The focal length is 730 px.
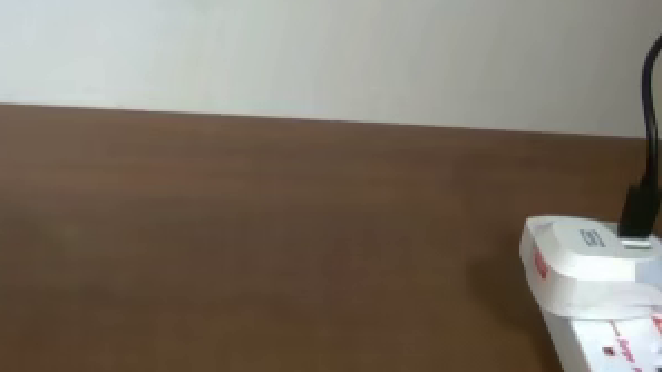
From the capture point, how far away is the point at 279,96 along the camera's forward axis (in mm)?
622

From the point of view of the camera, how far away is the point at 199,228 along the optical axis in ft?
1.51

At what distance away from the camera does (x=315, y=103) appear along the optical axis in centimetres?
62.5

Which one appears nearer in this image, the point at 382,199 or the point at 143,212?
the point at 143,212

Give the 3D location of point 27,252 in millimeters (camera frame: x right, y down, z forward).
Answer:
(-181, 40, 420)

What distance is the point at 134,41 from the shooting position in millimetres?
595

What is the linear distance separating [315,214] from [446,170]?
5.02 inches

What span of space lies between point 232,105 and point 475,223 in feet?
0.80

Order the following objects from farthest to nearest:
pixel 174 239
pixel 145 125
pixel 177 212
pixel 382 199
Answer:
1. pixel 145 125
2. pixel 382 199
3. pixel 177 212
4. pixel 174 239

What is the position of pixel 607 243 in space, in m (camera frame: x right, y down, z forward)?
(0.135, 0.029, 0.364)

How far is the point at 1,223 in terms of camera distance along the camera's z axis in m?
0.45

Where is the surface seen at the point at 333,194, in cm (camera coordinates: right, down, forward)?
(0.1, 0.7, 51.4)

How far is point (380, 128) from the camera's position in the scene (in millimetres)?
622

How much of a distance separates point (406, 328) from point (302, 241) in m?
0.10

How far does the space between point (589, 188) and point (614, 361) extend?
0.24 metres

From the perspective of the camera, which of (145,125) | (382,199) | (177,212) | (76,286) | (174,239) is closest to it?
(76,286)

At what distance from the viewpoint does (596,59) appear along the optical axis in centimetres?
61.1

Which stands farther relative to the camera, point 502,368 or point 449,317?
point 449,317

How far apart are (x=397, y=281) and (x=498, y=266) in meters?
0.07

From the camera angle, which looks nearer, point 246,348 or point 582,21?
point 246,348

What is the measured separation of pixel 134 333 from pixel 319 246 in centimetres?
13.4

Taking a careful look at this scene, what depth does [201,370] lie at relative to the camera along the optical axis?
1.134 feet

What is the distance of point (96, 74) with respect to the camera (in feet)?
2.00
